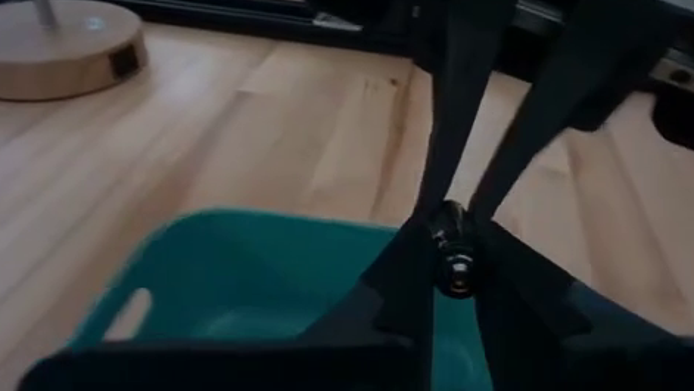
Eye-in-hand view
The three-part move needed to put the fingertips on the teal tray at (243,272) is 3.3 in left, 2.7 in down and 3.5 in forward.
